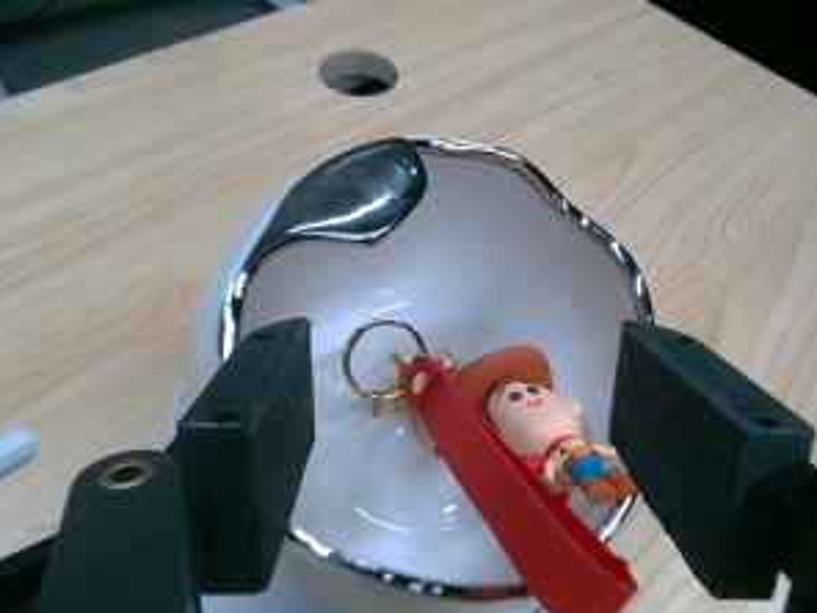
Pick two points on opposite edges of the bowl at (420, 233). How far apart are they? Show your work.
Real size ≈ 13.0 cm
Edges: (314, 593), (488, 148)
Size in pixels = √((488 − 314)² + (593 − 148)²) = 478 px
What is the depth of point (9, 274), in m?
0.261
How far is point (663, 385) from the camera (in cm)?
8.8
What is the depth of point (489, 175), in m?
0.184
